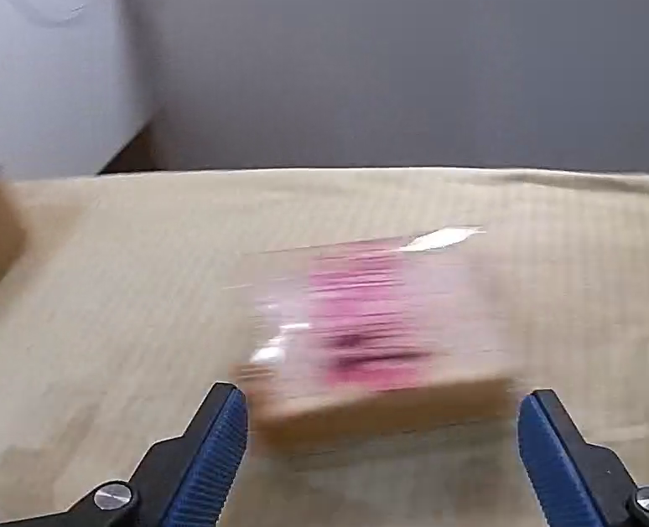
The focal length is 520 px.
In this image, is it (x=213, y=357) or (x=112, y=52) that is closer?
(x=213, y=357)

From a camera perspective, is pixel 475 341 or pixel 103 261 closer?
pixel 475 341

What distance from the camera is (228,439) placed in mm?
99

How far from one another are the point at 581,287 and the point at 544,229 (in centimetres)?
4.7

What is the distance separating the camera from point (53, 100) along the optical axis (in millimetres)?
609

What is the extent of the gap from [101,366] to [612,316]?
0.829ft

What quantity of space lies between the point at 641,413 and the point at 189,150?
851 mm

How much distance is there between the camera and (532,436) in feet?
0.33

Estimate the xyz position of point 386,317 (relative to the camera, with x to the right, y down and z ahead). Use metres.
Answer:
(0.023, 0.020, 0.195)

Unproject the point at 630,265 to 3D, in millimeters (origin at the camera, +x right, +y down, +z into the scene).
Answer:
(156, 1, 232)

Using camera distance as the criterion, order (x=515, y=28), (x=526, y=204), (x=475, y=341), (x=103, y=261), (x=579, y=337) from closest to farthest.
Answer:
(x=475, y=341)
(x=579, y=337)
(x=526, y=204)
(x=103, y=261)
(x=515, y=28)

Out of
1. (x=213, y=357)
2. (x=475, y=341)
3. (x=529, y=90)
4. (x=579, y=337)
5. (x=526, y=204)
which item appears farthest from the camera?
(x=529, y=90)

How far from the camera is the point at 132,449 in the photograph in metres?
0.21

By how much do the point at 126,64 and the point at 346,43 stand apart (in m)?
0.35

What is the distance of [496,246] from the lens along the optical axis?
261mm

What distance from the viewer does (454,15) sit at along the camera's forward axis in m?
0.62

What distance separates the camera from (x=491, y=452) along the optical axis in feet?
0.59

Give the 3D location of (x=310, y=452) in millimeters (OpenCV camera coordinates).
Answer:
(-6, 74, 193)

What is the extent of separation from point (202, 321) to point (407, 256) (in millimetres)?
112

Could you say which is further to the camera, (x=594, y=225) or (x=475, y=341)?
(x=594, y=225)

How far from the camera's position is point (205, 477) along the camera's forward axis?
8.5 centimetres

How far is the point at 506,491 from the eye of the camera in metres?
0.17

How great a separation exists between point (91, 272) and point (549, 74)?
632 mm
